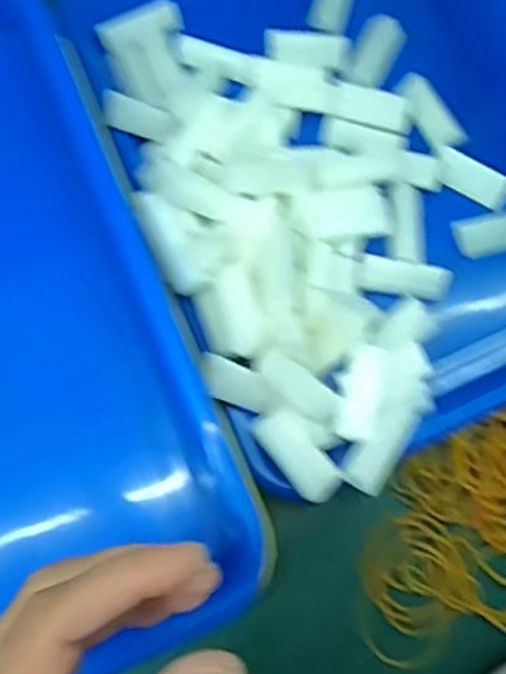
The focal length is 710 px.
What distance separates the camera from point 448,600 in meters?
0.358

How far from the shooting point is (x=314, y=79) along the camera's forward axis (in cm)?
40.7

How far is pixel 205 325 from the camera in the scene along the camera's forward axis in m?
0.351

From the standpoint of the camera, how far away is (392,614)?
35.6 cm

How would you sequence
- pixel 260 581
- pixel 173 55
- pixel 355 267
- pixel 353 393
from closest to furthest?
pixel 260 581, pixel 353 393, pixel 355 267, pixel 173 55

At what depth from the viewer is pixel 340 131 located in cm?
39.9

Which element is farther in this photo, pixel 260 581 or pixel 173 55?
pixel 173 55

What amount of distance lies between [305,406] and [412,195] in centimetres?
13.7

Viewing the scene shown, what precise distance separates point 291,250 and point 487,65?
183 millimetres

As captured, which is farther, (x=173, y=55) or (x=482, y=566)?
(x=173, y=55)

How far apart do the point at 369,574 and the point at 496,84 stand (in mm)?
298

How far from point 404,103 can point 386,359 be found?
0.162 metres

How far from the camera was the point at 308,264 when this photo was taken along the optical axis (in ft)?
1.233

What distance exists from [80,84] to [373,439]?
245mm

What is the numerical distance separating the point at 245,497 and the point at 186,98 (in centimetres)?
22.0

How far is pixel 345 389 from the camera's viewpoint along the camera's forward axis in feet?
1.132

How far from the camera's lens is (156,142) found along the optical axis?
395 millimetres

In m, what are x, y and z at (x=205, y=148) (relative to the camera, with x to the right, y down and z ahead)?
(-0.026, -0.105, 0.390)

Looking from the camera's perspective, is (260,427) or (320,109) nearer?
(260,427)

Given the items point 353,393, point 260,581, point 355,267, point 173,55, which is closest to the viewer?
point 260,581

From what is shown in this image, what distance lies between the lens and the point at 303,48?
1.349 ft

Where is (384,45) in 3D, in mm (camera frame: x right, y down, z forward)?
(80, -176, 412)

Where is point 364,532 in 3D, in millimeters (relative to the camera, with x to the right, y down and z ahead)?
(58, 99, 367)
